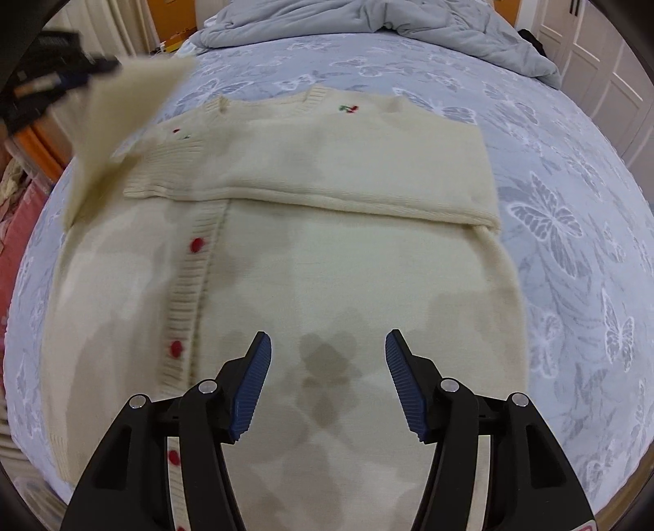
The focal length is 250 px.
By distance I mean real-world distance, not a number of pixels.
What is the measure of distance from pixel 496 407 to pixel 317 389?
0.10 m

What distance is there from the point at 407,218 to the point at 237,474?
0.724ft

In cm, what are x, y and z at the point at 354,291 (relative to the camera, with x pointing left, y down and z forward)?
(-1.7, 1.0, 16.5)

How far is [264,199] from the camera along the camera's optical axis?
19.8 cm

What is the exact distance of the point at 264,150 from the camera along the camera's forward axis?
22.6 cm

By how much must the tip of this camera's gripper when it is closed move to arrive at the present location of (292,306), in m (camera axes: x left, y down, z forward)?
(0.024, -0.016, 0.032)

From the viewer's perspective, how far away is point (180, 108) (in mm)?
326

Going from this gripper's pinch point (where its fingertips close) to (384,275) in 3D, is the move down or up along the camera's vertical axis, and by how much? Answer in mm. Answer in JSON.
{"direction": "up", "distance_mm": 36}

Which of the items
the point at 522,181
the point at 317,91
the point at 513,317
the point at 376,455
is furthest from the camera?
the point at 317,91

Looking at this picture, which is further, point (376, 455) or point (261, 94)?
point (261, 94)

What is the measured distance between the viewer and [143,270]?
0.18 m

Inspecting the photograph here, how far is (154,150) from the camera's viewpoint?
25.4 cm

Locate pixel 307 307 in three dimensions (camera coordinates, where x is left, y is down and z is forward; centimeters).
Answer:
(1.3, 2.1, 16.1)

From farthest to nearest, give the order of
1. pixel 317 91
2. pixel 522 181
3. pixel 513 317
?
pixel 317 91 > pixel 522 181 > pixel 513 317

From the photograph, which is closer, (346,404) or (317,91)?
(346,404)

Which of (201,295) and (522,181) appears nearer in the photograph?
(201,295)

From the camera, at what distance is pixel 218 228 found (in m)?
0.19

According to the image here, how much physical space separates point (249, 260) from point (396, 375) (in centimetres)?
12.5

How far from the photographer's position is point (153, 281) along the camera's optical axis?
0.17 meters

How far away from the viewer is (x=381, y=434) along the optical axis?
0.13 m

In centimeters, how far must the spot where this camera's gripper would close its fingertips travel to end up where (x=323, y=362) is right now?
2.4

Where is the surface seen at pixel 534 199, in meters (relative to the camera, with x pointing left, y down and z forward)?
(-0.235, -0.086, 0.207)

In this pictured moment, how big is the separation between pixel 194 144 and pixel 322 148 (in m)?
0.17

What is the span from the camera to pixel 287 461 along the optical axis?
121 mm

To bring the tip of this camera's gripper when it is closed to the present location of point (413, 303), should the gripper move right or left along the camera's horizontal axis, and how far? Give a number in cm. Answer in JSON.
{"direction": "right", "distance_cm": 5.5}

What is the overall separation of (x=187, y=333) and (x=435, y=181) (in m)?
0.23

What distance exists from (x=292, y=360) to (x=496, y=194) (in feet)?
0.80
